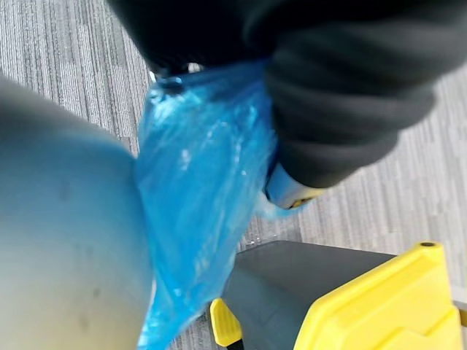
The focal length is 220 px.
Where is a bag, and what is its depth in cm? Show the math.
Location: (196, 218)
Edge pixels: (203, 71), (207, 302)
Apparent size = √((207 - 203)² + (302 - 71)²) = 231 px
Physical size ≈ 9.4 cm
Depth = focal length × physical size / apparent size = 220 × 9.4 / 231 = 9.0 cm
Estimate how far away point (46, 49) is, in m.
0.507
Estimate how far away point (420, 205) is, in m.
1.027
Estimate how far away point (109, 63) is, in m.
0.566
